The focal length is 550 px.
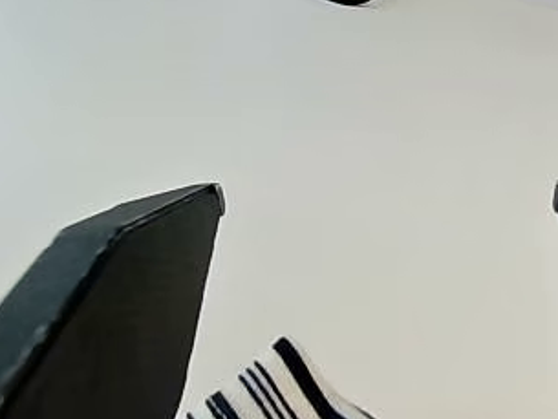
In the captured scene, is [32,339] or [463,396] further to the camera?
[463,396]

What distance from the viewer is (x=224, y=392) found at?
0.534 ft

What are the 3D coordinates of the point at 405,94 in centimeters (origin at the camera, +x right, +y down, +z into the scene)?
(7.0, -6.4, 30.0)

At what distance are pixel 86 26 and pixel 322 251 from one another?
0.19m

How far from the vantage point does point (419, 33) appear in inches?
14.27

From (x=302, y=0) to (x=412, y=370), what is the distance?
27.7cm

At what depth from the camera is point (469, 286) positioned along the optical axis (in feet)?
0.66

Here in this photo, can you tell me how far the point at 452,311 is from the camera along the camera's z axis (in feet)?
0.63

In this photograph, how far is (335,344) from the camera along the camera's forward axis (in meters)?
0.18

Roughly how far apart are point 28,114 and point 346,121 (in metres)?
0.13

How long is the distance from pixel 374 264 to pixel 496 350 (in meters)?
0.05

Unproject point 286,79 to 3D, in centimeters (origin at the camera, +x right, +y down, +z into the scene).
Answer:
(0.4, -6.9, 29.5)

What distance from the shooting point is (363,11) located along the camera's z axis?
1.225ft

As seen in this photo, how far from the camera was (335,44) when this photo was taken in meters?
0.33

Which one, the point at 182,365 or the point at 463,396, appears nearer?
the point at 182,365

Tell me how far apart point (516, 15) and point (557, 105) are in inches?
5.44

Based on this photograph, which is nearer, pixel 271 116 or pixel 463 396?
pixel 463 396

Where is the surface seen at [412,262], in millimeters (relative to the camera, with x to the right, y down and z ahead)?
(50, 20, 207)

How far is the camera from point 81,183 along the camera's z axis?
0.724 ft

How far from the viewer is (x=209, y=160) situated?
0.24m

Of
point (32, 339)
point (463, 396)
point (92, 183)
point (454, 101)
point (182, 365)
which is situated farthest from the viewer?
point (454, 101)

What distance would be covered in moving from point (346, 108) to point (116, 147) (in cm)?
10.9

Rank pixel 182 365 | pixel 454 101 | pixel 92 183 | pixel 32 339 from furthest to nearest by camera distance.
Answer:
pixel 454 101 → pixel 92 183 → pixel 182 365 → pixel 32 339
